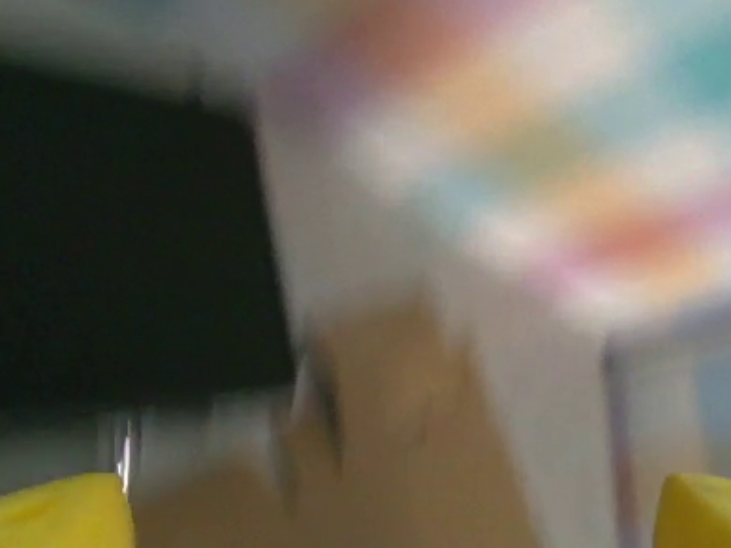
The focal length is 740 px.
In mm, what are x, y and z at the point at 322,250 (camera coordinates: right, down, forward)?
(-34, -19, 597)

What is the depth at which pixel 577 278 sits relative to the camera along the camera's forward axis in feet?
2.570

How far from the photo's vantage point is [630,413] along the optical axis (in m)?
0.924

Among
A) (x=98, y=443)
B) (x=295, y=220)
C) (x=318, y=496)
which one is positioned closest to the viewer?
(x=98, y=443)

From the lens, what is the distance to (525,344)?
77.8 centimetres

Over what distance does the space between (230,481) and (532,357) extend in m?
0.405

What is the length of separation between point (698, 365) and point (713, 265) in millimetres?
173

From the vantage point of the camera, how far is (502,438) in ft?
2.291

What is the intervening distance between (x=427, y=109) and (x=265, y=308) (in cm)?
23.0

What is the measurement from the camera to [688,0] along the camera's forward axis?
470mm

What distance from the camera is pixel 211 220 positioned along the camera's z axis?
438 millimetres

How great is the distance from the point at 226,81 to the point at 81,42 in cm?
11.7

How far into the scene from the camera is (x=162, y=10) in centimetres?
51.6

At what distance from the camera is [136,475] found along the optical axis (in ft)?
1.408

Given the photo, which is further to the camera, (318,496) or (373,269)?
(373,269)

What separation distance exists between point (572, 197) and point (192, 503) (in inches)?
16.42

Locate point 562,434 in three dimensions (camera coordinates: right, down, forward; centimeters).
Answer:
(20.8, 16.8, 77.8)

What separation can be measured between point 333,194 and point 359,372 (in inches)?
6.00

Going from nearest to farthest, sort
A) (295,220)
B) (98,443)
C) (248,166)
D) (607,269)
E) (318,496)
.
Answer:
1. (98,443)
2. (248,166)
3. (318,496)
4. (295,220)
5. (607,269)

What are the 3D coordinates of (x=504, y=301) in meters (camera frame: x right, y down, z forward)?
(0.146, 0.028, 0.773)

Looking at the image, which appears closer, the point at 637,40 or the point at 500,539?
the point at 637,40

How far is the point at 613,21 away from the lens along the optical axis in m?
0.490

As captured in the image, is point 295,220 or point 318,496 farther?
point 295,220
